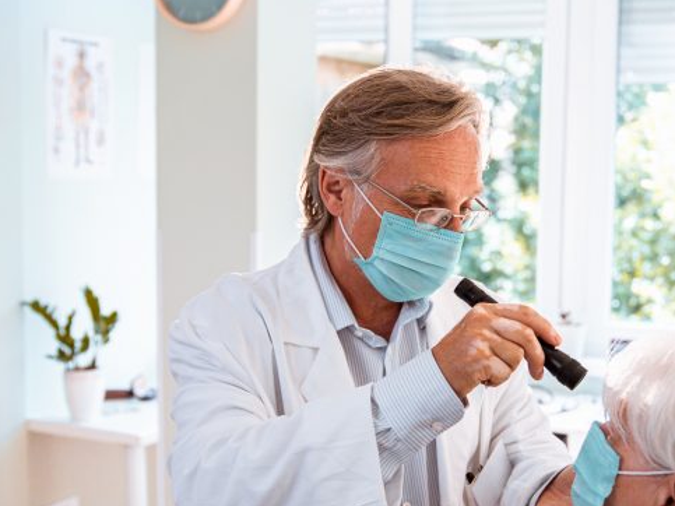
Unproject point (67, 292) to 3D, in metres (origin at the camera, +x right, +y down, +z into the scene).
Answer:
(-0.96, 0.14, 3.86)

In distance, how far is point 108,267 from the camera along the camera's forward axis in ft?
13.3

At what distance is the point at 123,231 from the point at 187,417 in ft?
9.24

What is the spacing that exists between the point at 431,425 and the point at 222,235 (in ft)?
5.56

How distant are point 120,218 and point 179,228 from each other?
4.20 ft

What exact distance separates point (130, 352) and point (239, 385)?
2843 mm

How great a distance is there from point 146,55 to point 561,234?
1771 mm

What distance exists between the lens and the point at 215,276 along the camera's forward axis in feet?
9.39

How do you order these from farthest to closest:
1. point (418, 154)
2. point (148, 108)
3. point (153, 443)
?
point (148, 108), point (153, 443), point (418, 154)

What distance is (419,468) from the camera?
1.50 meters

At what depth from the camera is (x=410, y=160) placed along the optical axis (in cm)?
148

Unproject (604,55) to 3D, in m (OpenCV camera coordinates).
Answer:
(1.00, -0.74, 3.90)

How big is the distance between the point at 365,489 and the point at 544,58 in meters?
3.03

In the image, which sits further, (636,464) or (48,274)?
(48,274)

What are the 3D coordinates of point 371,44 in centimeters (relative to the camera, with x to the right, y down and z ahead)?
(14, -86, 438)

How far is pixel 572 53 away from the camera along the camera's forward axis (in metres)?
3.94

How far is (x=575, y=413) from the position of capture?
135 inches

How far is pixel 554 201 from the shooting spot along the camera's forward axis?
13.2 feet

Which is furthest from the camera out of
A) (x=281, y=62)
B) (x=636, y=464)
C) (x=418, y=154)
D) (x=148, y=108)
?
(x=148, y=108)

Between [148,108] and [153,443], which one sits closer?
[153,443]

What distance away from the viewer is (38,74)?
371cm

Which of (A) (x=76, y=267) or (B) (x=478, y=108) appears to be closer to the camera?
(B) (x=478, y=108)

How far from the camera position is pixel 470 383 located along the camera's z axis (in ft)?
3.92
